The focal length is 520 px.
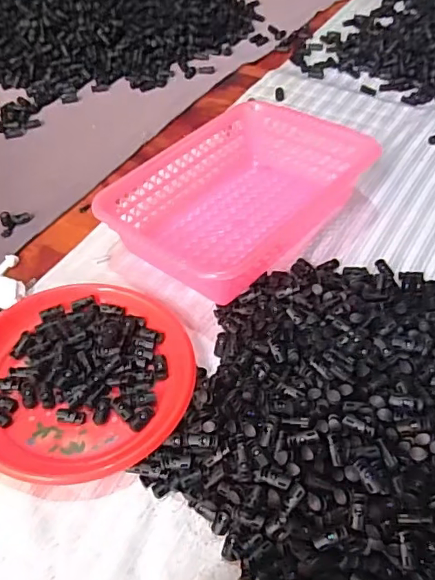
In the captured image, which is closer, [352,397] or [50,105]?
[352,397]

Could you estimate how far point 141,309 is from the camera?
56.4 cm

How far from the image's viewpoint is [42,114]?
838 millimetres

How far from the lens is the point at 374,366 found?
18.15 inches

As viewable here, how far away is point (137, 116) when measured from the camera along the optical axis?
0.853 metres

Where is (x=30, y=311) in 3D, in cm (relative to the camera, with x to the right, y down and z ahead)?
(-20.4, 2.4, 55.6)

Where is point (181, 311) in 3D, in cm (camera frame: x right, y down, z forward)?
(-4.1, 2.6, 58.3)

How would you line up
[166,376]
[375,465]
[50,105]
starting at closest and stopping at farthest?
[375,465] → [166,376] → [50,105]

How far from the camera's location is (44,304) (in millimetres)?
563

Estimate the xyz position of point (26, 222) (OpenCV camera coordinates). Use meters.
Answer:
(-0.251, -0.086, 0.682)

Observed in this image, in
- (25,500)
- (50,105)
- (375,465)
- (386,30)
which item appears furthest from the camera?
(386,30)

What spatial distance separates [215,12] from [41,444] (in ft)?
2.892

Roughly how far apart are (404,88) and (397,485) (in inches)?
27.68

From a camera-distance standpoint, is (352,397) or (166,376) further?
(166,376)

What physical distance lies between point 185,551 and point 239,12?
3.262 feet

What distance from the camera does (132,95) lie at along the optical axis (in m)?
0.883

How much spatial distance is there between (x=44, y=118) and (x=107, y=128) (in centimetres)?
9.9

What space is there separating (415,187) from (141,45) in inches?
20.90

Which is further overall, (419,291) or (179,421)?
(419,291)

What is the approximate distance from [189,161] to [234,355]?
0.950 ft

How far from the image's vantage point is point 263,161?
2.442ft

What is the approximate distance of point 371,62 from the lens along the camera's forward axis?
937 mm

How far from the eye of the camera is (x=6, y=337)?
0.532 m
